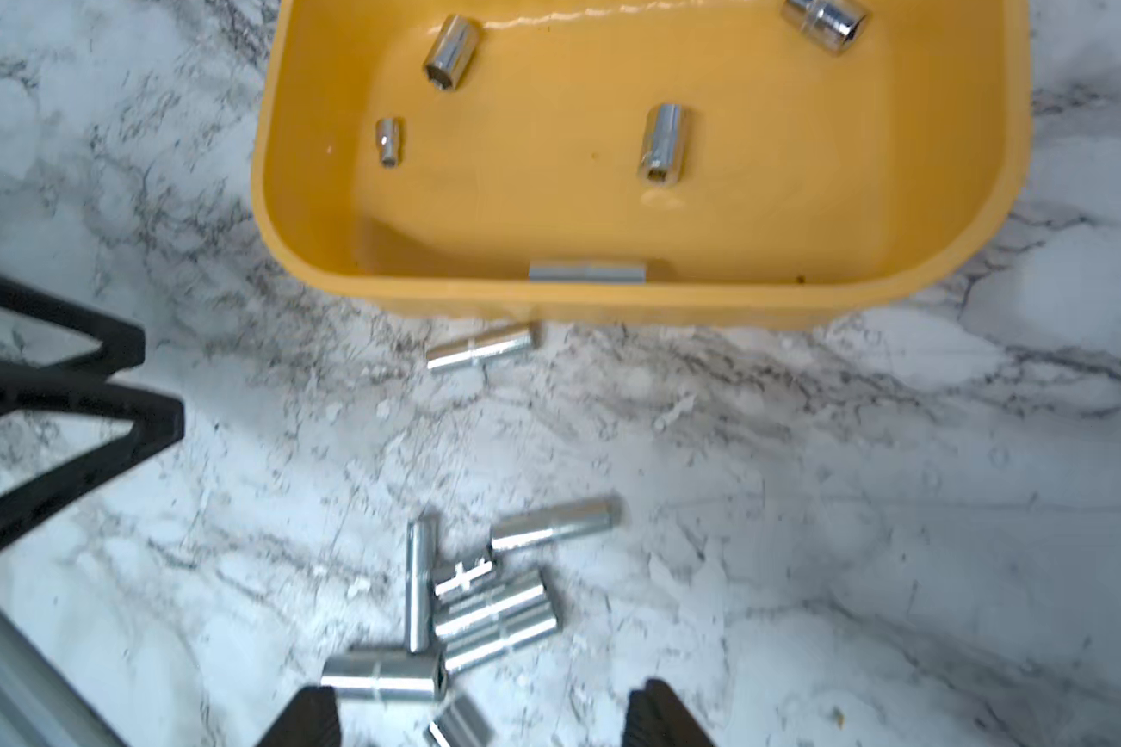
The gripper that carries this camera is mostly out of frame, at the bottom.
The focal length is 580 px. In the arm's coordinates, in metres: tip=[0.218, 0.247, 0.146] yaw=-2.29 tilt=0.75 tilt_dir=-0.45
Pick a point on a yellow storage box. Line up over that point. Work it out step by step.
Yellow storage box: at (978, 160)
Going straight down, the gripper lands at: (573, 625)
Error right in the image ≈ 0.125 m
Error up in the image ≈ 0.127 m
Image right, in the arm's axes = (cos(yaw), sin(yaw)) = (cos(-2.29), sin(-2.29)) = (-0.659, -0.752)
Image up, in the arm's axes = (-sin(yaw), cos(yaw)) = (0.752, -0.659)
Move = error right × image right + error up × image up = 0.125 × (-0.659, -0.752) + 0.127 × (0.752, -0.659) = (0.013, -0.178) m
Target = tip + move = (0.218, 0.247) + (0.013, -0.178) = (0.231, 0.069) m
Distance to move = √(0.013² + (-0.178)²) = 0.178 m
Already lined up (within 0.02 m)? 0.178 ≥ 0.02, so no
